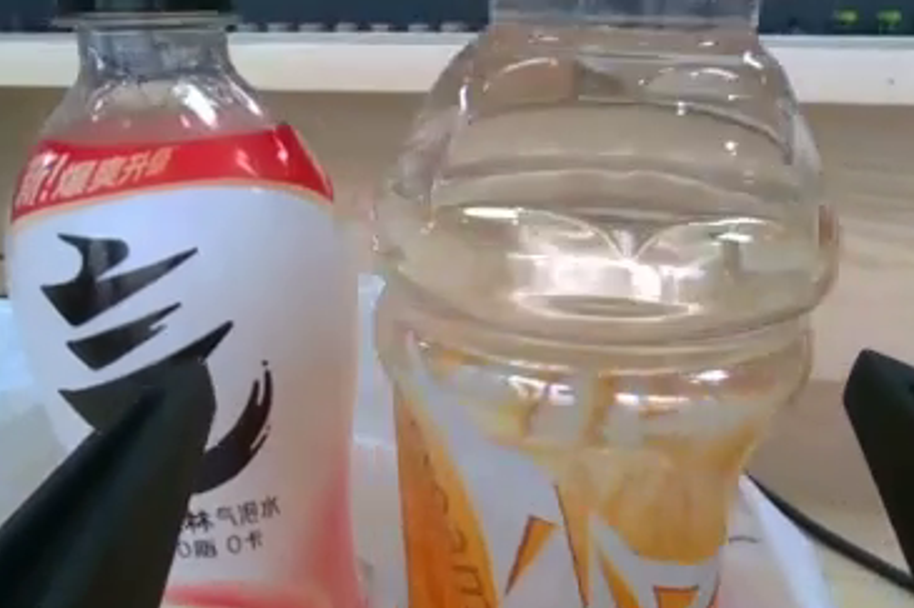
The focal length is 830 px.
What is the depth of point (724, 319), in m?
0.099
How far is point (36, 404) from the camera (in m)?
0.196
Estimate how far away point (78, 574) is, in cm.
8.2
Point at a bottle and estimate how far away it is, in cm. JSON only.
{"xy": [604, 216], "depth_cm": 9.8}
